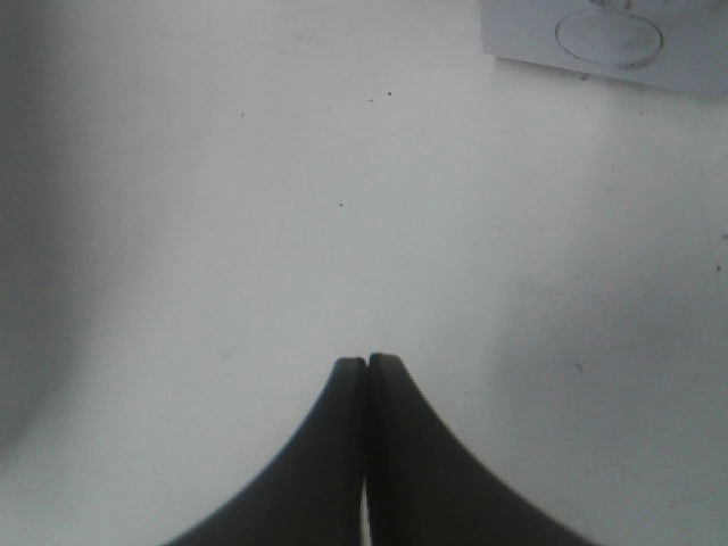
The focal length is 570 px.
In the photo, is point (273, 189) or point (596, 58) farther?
point (273, 189)

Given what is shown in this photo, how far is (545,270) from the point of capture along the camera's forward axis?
9.60 inches

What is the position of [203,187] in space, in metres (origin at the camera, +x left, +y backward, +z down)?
(0.081, -0.285, -0.032)

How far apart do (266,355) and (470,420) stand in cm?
9.6

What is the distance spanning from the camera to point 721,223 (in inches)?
9.15

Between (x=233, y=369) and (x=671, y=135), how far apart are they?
21.8cm

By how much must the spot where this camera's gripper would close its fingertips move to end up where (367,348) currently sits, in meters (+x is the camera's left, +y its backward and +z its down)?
(-0.002, -0.134, 0.013)

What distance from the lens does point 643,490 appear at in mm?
225

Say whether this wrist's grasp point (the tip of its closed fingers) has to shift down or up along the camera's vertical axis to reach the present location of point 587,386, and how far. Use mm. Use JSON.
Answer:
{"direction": "down", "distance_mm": 24}

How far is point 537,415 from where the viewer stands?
236 mm

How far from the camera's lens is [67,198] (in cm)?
30.1

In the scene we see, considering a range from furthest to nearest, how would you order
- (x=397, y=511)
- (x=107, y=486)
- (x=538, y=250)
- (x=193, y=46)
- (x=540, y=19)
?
(x=193, y=46) > (x=107, y=486) > (x=538, y=250) > (x=540, y=19) > (x=397, y=511)

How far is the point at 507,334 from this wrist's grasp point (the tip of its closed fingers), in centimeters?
13.7

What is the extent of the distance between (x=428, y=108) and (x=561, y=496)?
176 mm

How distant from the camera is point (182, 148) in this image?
0.29 meters

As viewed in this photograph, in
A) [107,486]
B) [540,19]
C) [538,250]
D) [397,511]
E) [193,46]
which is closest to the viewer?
[397,511]

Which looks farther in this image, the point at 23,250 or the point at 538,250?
the point at 23,250

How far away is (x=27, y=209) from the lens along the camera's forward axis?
1.000 feet

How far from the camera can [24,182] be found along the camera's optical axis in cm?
30.8

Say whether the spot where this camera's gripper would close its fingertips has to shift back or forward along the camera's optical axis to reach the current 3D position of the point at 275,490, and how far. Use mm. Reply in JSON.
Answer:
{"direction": "back", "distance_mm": 50}

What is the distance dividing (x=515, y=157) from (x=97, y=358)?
22.2 cm

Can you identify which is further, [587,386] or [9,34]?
[9,34]

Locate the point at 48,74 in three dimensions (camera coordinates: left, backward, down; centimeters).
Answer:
(17.4, -31.6, -9.7)

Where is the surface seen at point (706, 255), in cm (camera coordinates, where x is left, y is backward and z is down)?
(-13.9, -23.2, 0.2)

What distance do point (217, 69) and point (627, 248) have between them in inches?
8.40

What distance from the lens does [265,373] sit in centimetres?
26.3

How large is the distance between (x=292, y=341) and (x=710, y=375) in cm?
17.3
